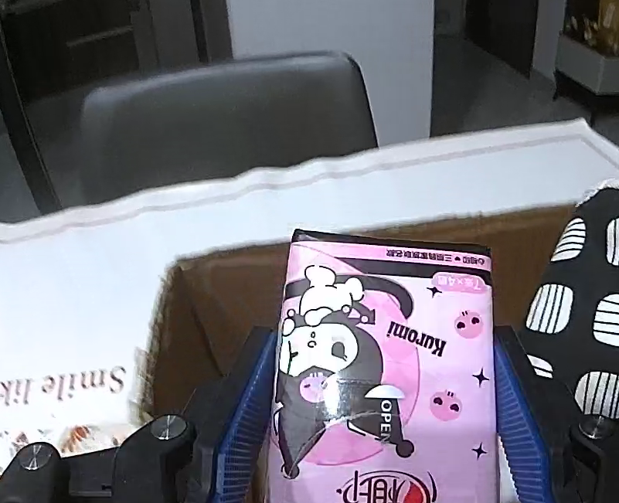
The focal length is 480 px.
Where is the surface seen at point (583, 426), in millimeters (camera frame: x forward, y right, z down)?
(68, 45, 31)

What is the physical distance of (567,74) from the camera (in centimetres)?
207.8

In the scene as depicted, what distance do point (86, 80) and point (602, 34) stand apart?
3.157m

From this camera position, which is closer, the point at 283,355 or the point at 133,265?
the point at 283,355

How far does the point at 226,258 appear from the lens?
200 mm

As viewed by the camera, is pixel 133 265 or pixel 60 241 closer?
pixel 133 265

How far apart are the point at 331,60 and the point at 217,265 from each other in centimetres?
40.8

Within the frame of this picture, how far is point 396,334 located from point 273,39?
1259mm

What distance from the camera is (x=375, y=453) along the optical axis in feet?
0.288

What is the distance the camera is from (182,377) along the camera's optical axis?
0.181 meters

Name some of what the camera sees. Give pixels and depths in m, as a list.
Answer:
- open cardboard box (217, 310): 0.214 m
- pink Kuromi tissue pack (383, 379): 0.094 m

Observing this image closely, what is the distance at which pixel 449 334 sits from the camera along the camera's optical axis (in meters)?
0.099

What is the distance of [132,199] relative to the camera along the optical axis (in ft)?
1.695

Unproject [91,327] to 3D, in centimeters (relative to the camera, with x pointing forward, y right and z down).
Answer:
(38.0, -19.1, 6.8)

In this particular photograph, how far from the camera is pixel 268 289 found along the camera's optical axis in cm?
20.9

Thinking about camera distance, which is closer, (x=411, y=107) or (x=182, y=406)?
(x=182, y=406)

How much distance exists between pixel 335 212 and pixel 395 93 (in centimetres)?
102.5

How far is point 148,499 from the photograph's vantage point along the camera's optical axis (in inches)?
2.40
